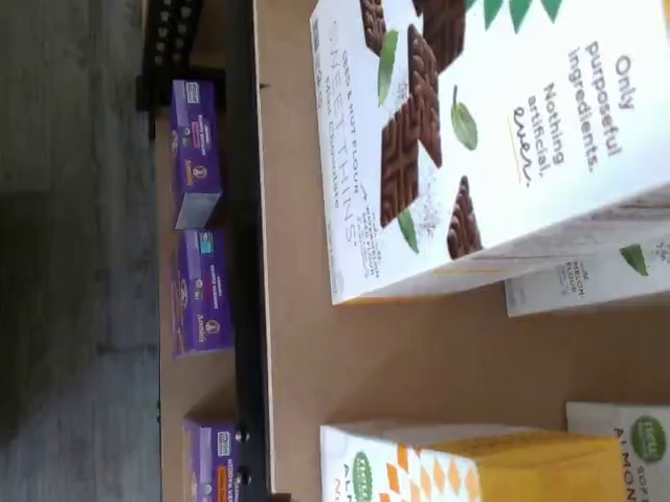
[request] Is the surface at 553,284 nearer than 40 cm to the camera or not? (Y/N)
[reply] Y
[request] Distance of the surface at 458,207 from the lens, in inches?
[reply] Depth: 7.0 in.
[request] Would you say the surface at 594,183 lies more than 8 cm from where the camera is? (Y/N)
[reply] Y
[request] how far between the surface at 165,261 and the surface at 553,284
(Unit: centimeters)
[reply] roughly 72.7 cm
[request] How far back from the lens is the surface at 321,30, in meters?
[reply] About 0.293 m from the camera.
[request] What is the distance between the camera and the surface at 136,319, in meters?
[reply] That's 0.951 m.
